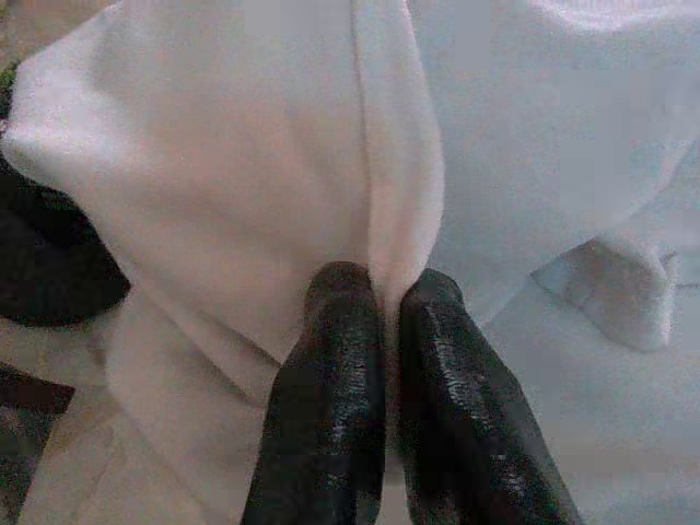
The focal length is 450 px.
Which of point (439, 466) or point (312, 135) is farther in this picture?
point (312, 135)

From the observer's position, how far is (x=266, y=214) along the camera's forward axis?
0.313ft

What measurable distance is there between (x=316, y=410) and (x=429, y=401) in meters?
0.016

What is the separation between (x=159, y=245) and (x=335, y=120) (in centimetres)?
4.9

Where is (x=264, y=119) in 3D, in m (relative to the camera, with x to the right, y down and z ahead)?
(-0.020, -0.031, 0.093)

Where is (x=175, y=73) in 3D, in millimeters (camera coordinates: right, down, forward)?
(-43, -45, 102)

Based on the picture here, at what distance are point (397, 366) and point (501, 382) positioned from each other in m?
0.018

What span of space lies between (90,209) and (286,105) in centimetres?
5.2

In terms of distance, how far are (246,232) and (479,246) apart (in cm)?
5.2

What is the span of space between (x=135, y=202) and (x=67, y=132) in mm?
25

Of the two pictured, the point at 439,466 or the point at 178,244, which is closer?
the point at 439,466

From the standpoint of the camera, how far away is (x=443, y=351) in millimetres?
63

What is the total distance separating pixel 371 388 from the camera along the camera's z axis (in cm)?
6.0

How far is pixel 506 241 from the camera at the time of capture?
98mm

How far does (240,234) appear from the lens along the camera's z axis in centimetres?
9.8

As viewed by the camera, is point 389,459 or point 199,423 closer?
point 389,459

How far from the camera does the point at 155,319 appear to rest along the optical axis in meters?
0.118

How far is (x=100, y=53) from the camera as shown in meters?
0.115

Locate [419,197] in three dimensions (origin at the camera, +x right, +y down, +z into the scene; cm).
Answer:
(1.2, -1.2, 8.1)

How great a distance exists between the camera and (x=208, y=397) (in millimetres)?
109

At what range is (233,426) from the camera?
105 millimetres
